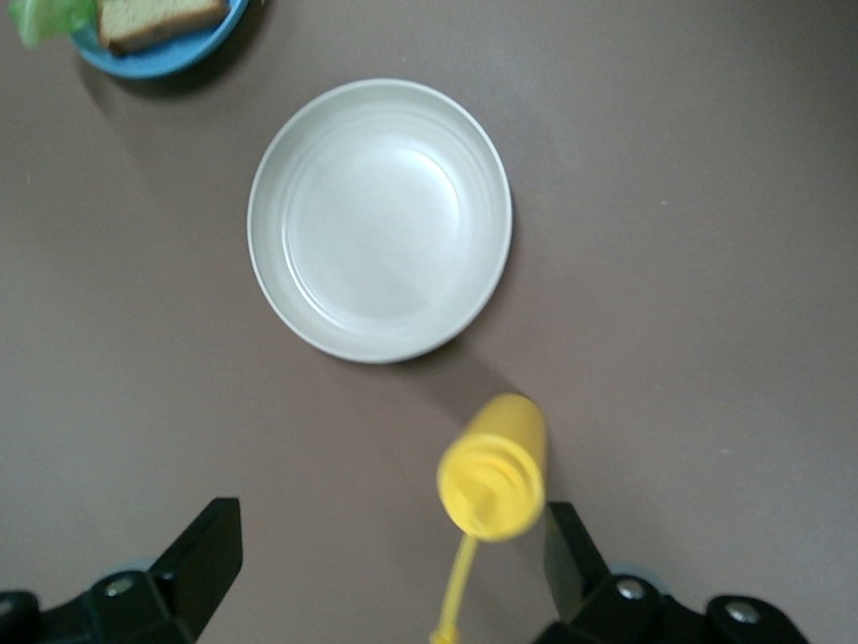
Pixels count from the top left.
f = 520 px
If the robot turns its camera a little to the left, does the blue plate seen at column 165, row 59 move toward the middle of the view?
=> yes
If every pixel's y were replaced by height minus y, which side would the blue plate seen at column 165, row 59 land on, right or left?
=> left
